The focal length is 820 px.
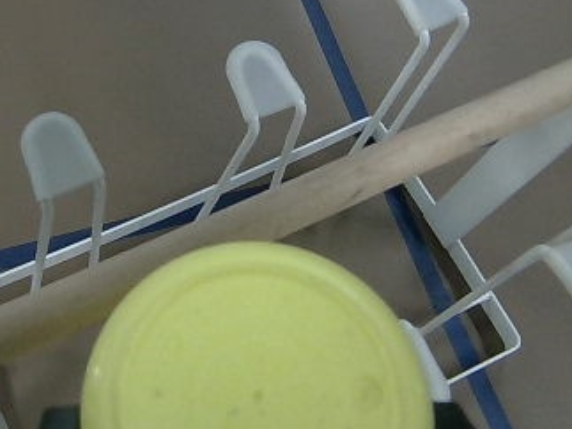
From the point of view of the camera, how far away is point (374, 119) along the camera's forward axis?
0.326 meters

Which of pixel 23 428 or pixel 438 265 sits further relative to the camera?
pixel 438 265

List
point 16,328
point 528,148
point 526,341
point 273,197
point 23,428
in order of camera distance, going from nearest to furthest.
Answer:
point 16,328
point 273,197
point 528,148
point 23,428
point 526,341

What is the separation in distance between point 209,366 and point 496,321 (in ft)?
0.981

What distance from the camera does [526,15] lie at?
0.497 meters

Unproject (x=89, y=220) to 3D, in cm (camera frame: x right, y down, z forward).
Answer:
(-9.6, 0.3, 39.8)

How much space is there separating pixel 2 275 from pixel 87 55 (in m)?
0.129

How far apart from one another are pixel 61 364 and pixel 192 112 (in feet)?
0.478

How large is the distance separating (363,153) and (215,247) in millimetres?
95

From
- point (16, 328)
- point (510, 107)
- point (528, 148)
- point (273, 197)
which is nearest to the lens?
point (16, 328)

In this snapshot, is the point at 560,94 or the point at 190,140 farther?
the point at 190,140

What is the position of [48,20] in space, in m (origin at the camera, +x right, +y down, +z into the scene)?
(-0.130, -0.106, 0.435)

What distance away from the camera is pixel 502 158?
350mm

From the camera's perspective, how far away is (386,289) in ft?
1.359

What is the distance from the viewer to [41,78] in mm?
421

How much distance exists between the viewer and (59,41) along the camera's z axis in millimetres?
432

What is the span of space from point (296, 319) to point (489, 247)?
305mm

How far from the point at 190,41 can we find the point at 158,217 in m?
0.107

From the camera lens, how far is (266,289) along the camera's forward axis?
0.149 meters

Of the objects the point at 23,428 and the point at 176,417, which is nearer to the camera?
the point at 176,417

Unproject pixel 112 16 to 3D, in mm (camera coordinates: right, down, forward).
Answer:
(-96, -109, 444)

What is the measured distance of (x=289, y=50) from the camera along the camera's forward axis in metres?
0.457

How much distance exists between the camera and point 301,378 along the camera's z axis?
14.2 cm
